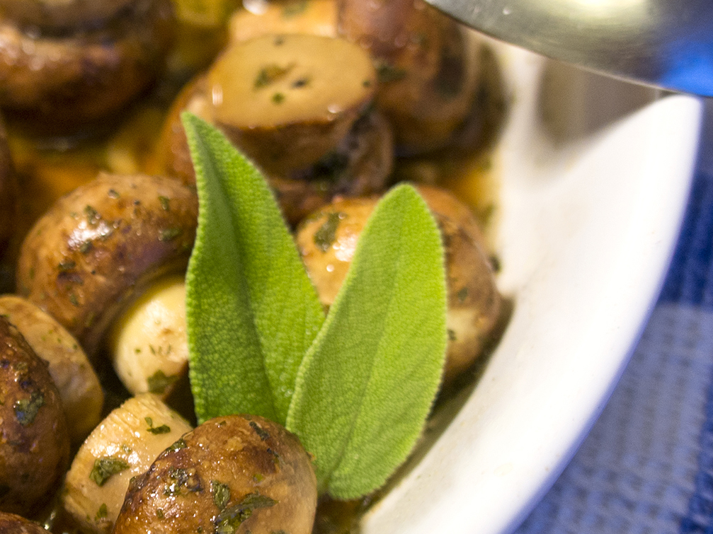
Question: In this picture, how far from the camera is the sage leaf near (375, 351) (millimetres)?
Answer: 186 mm

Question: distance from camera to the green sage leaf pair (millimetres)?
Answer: 190 mm

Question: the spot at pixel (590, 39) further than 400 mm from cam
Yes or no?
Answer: no

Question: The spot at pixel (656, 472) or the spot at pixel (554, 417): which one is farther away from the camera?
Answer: the spot at pixel (656, 472)

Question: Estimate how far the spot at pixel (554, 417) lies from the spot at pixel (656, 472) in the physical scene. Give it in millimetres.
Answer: 50 mm

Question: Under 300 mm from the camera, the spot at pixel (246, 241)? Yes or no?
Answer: yes

